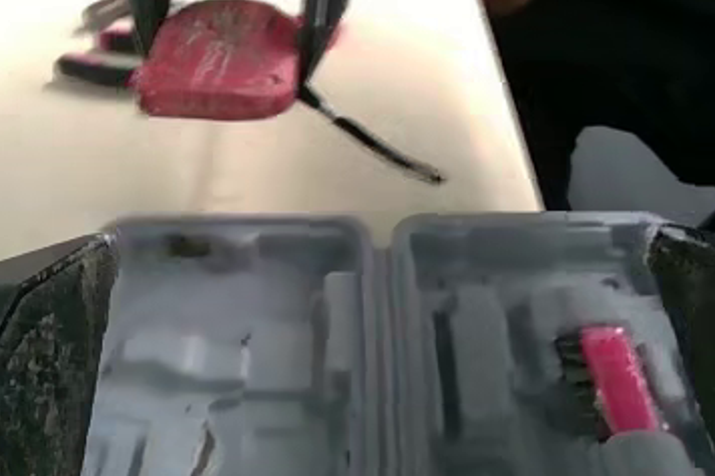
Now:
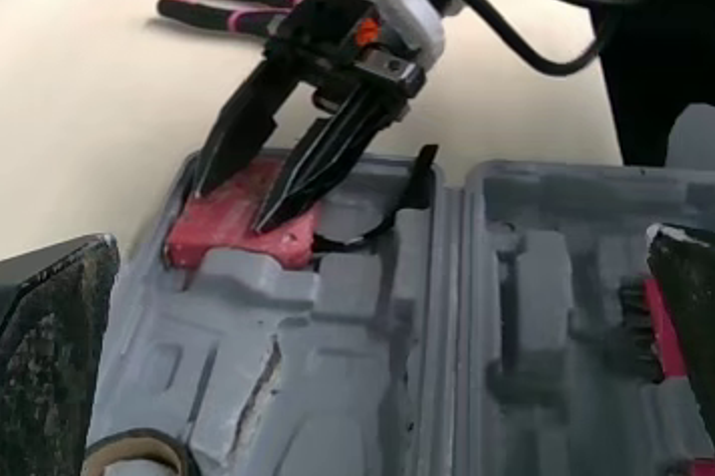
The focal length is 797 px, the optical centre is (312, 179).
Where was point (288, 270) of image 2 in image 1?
[215, 346]
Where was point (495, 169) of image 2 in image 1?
[420, 224]
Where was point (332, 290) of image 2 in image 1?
[263, 364]
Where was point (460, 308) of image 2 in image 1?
[398, 375]
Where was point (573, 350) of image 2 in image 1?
[516, 411]
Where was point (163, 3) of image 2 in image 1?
[63, 61]
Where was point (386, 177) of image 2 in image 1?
[310, 238]
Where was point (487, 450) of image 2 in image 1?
out of view
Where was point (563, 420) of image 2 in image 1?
out of view
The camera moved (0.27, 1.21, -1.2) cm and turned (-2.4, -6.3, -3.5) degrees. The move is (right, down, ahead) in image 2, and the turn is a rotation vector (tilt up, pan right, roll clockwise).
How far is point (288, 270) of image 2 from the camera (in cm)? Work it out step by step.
Same point in image 1: (215, 346)
Lens distortion: small
With the camera's turn undone = (215, 346) rotated by (2.4, 6.3, 3.5) degrees = (295, 307)
Parallax in y = 307 - 270 = 37 px
Pixels from centre = 307 - 179 = 128 px
Depth = (focal length · move down - pixels from centre · move ahead) / parallax = (797 · 1.21 - 128 · (-1.2)) / 37 = (964.37 - (-153.6)) / 37 = 1117.97 / 37 = 30.2 cm
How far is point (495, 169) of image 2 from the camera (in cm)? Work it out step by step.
Same point in image 1: (420, 224)
Lens distortion: small
With the camera's turn undone = (420, 224) rotated by (2.4, 6.3, 3.5) degrees = (509, 200)
Parallax in y = 200 - 169 = 31 px
Pixels from centre = 200 - 179 = 21 px
Depth = (focal length · move down - pixels from centre · move ahead) / parallax = (797 · 1.21 - 21 · (-1.2)) / 31 = (964.37 - (-25.2)) / 31 = 989.57 / 31 = 31.9 cm
